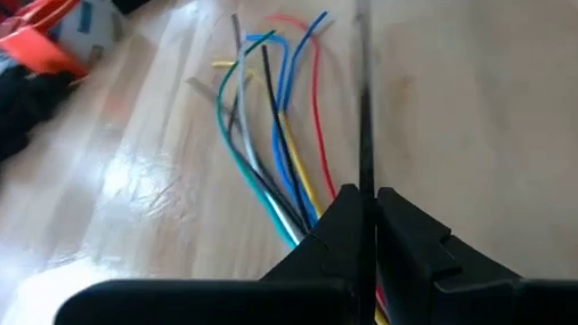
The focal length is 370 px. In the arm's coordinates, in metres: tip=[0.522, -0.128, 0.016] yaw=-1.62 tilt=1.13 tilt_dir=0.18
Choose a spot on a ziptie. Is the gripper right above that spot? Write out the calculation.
Ziptie: pixel (361, 103)
Spot straight below the gripper: (389, 234)
Gap right in the picture ≈ -0.004 m
Gap up in the picture ≈ 0.064 m
Picture right, in the arm's axes = (cos(yaw), sin(yaw)) = (cos(-1.62), sin(-1.62)) = (-0.049, -0.999)
Picture up, in the arm's axes = (-sin(yaw), cos(yaw)) = (0.999, -0.049)
Move = gap right × picture right + gap up × picture up = -0.004 × (-0.049, -0.999) + 0.064 × (0.999, -0.049) = (0.064, 0.001) m
Target = tip + move = (0.522, -0.128) + (0.064, 0.001) = (0.586, -0.127) m
Distance to move = √(0.064² + 0.001²) = 0.064 m
Lined up (within 0.02 m)? 0.064 ≥ 0.02, so no
